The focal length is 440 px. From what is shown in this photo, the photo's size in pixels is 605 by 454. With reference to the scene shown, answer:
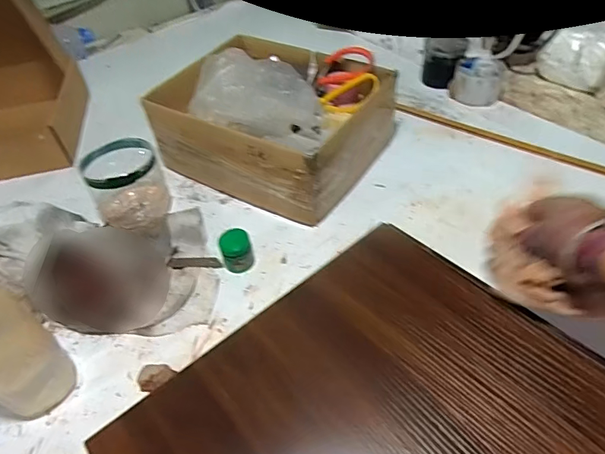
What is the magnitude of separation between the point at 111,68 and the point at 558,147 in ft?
3.19

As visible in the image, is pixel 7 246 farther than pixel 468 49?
No

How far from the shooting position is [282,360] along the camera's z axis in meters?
0.42

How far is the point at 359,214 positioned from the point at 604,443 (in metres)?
0.38

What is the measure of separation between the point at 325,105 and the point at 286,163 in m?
0.15

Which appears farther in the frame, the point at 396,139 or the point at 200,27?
the point at 200,27

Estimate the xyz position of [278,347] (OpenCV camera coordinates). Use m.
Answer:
(-0.024, 0.117, 0.429)

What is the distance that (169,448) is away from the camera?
1.216 feet

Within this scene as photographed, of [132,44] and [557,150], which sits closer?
[557,150]

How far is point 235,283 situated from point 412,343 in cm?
24.5

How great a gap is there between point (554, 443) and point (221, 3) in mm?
1269

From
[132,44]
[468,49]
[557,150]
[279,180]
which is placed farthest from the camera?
[132,44]

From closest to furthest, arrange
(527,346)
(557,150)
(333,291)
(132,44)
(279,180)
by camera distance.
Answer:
(527,346), (333,291), (279,180), (557,150), (132,44)

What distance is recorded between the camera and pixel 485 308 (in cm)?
43.0

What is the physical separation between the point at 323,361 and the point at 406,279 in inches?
4.88

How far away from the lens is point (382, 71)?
25.95 inches

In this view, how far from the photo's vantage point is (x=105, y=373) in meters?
0.49

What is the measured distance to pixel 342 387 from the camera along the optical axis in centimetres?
39.7

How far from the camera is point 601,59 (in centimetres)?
76.7

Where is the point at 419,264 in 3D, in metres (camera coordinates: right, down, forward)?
(0.126, 0.041, 0.477)

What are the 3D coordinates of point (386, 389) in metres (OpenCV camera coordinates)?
(0.074, 0.143, 0.390)

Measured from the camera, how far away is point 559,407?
1.200 ft

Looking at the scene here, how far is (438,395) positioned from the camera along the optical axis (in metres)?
0.38
